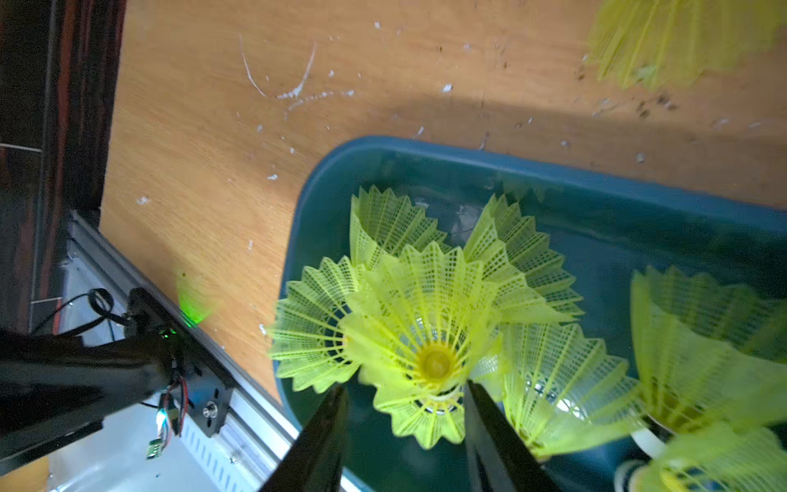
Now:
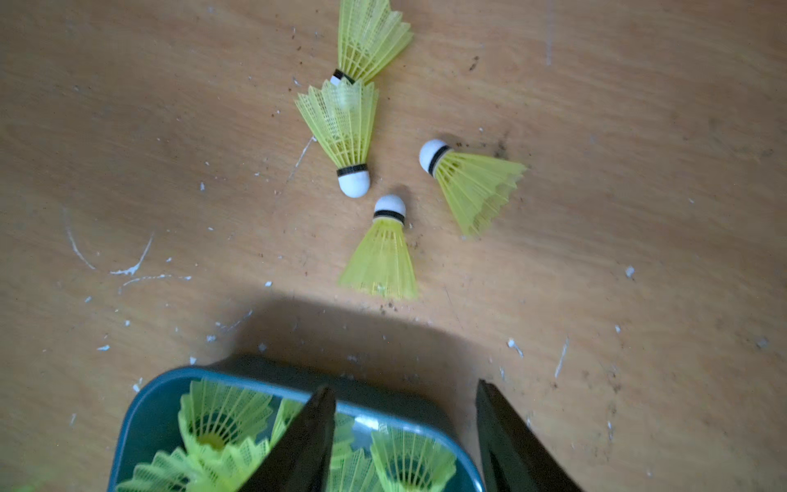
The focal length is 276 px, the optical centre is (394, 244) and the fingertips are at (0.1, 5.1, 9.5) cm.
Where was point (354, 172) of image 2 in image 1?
out of view
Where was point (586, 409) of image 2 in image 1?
out of view
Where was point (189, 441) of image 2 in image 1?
[359, 243]
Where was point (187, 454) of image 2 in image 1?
[354, 264]
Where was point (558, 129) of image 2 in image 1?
out of view
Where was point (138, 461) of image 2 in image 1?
[306, 264]
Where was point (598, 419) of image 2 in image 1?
out of view
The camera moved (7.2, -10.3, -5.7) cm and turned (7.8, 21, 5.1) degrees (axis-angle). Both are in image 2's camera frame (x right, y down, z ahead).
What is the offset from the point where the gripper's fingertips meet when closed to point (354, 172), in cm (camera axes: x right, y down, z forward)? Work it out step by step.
Match in image 1: out of view, so can't triangulate
Depth by eye ≈ 22.6 cm
Right of the camera ≈ -3.3 cm
Down from the camera ≈ -5.5 cm
Offset = (right, down, depth) − fingertips = (-3.3, -5.5, 22.6) − (0.1, 5.1, 9.5) = (-3.4, -10.6, 13.1) cm
If I closed now, would that point be between the fingertips? no
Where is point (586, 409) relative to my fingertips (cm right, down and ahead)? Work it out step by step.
Match in image 1: out of view, so can't triangulate
Depth by eye ≈ 22.2 cm
Right of the camera ≈ 15.4 cm
Down from the camera ≈ 12.4 cm
Offset = (right, down, depth) − fingertips = (15.4, 12.4, 22.2) − (0.1, 5.1, 9.5) = (15.3, 7.3, 12.7) cm
If I closed now, would that point be between the fingertips? no
